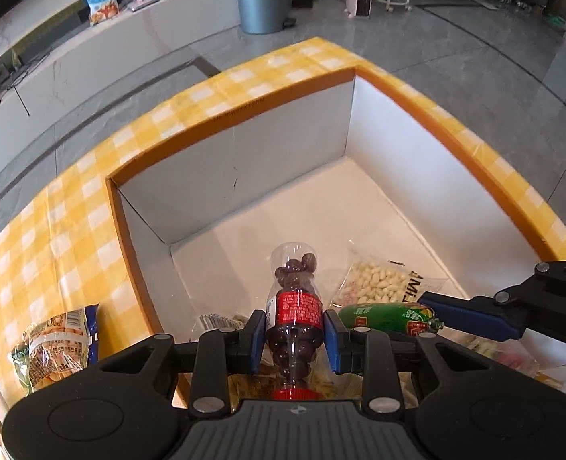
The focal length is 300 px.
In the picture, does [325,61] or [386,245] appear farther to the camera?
[325,61]

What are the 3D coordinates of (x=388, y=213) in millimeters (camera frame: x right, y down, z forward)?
(99, -16, 268)

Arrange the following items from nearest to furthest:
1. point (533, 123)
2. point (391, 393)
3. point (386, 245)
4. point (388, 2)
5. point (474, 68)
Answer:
point (391, 393), point (386, 245), point (533, 123), point (474, 68), point (388, 2)

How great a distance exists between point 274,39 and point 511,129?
1114mm

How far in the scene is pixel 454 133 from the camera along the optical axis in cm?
32.4

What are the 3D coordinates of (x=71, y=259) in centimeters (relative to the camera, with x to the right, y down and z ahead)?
(-23.3, 2.8, 26.8)

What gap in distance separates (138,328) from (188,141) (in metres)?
0.16

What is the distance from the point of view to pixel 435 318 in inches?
5.03

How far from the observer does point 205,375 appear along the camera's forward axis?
7.1cm

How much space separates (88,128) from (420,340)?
4.462ft

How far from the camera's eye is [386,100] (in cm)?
21.0

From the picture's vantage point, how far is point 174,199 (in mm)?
220

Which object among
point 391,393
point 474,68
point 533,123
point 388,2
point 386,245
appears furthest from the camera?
point 388,2

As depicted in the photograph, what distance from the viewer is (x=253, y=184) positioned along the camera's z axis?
0.26 meters

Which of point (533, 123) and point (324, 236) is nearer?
point (324, 236)

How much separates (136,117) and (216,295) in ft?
3.43

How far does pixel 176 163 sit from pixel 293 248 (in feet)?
0.33

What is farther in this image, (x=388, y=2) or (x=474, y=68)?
(x=388, y=2)

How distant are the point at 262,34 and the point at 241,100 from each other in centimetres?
119.7

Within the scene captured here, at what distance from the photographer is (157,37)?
3.695ft

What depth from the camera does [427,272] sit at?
23.9cm

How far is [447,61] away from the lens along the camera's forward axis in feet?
3.62

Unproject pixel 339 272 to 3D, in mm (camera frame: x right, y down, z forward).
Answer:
(47, 35, 245)
